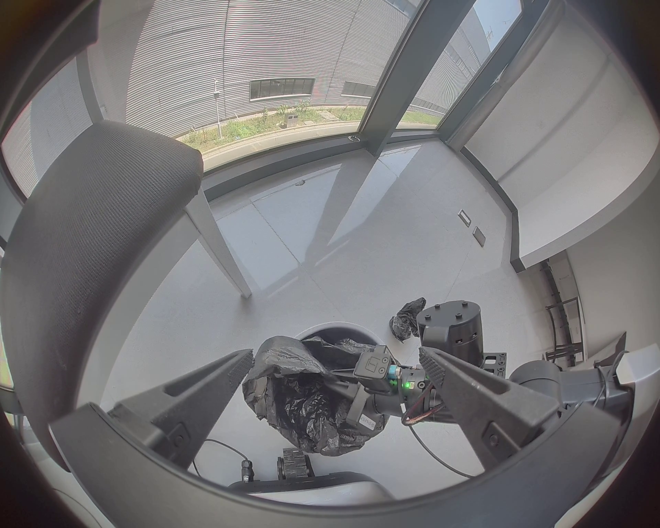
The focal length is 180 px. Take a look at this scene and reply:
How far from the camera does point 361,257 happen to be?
2.159 feet

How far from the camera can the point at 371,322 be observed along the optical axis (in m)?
0.571

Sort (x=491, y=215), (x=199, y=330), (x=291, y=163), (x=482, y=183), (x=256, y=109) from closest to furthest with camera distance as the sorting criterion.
1. (x=199, y=330)
2. (x=256, y=109)
3. (x=291, y=163)
4. (x=491, y=215)
5. (x=482, y=183)

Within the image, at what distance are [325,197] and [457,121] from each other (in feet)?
6.746

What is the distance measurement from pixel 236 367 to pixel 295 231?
0.579 m

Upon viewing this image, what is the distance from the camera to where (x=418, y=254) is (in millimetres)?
750

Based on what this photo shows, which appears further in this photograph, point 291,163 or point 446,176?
point 446,176

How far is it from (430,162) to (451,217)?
0.577 m

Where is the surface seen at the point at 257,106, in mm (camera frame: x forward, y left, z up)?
(472, 257, 561)

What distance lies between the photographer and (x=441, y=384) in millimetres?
70

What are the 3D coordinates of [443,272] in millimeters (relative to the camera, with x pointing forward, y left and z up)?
(760, -539, -35)

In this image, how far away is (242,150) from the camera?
589mm

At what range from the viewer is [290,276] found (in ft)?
1.834

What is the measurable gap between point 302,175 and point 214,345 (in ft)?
2.380

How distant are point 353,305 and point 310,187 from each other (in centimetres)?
50.9

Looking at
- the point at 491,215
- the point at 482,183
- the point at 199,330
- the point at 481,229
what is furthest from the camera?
the point at 482,183

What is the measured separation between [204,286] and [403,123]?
66.91 inches

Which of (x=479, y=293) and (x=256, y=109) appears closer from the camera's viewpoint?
(x=256, y=109)

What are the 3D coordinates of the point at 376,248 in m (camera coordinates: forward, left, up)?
(0.695, -0.183, 0.063)

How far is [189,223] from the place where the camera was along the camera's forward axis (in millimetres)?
156

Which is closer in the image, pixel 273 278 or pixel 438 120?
pixel 273 278

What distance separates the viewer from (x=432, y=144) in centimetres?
144.4

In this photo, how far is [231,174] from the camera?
1.849ft
